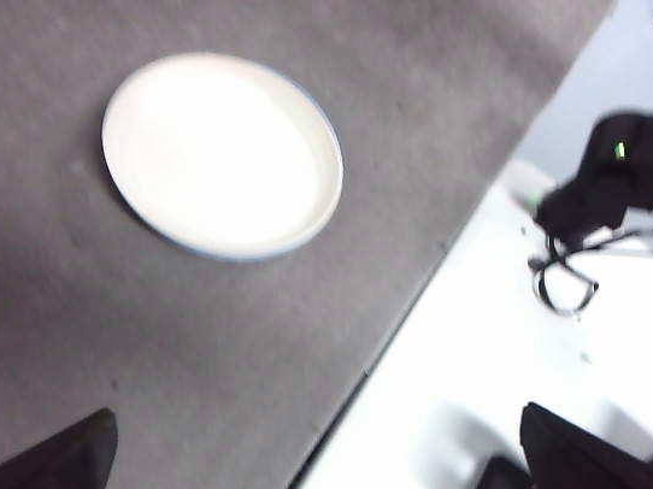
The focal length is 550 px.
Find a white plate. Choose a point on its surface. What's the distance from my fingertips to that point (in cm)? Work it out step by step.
Where the fingertips would meet: pixel (325, 421), depth ≈ 12.3 cm
White plate: pixel (223, 152), depth ≈ 49.8 cm
Forward = object depth - fingertip depth = 49.8 - 12.3 = 37.5 cm
Right of the fingertips ≈ -9.0 cm
Down from the fingertips ≈ -15.5 cm
Distance = √(forward² + right² + down²) = √(37.5² + (-9.0)² + (-15.5)²) = 41.6 cm
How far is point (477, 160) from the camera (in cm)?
58.3
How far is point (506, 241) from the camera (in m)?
0.551
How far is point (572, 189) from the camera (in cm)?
51.5
